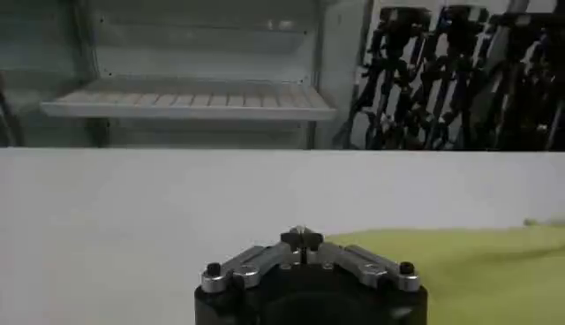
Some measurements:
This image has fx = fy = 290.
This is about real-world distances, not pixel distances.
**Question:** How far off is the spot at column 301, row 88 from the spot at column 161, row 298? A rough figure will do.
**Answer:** Close to 106 cm.

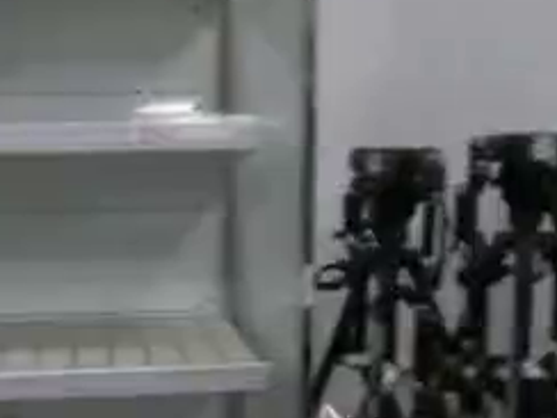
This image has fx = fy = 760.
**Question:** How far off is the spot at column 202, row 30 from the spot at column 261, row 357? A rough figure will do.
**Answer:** Close to 66 cm.

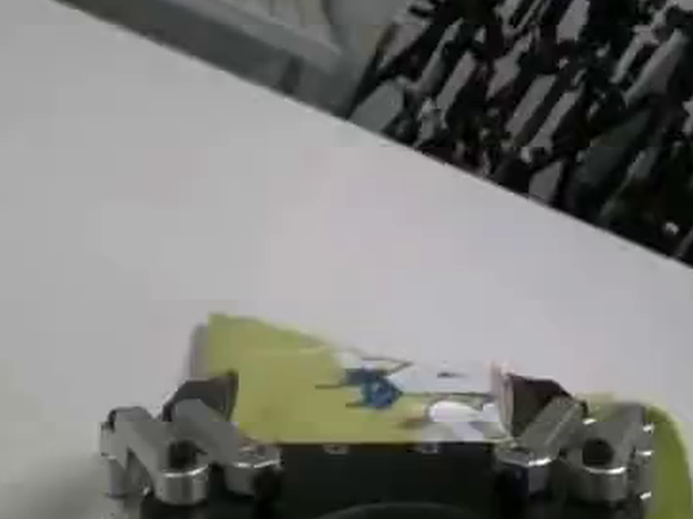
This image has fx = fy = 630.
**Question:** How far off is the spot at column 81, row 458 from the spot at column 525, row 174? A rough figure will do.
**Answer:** Close to 138 cm.

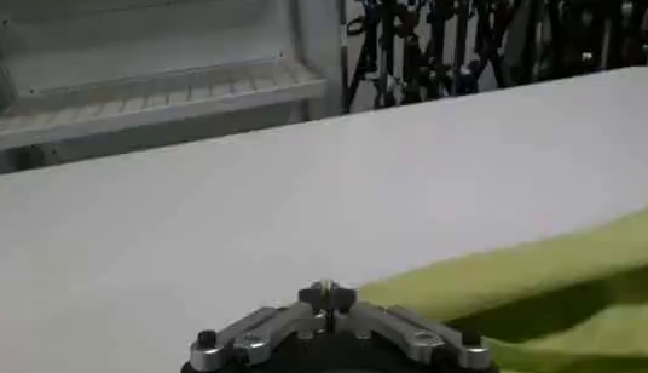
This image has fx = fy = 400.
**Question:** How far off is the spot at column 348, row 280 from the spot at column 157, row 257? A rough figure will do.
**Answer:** Close to 17 cm.

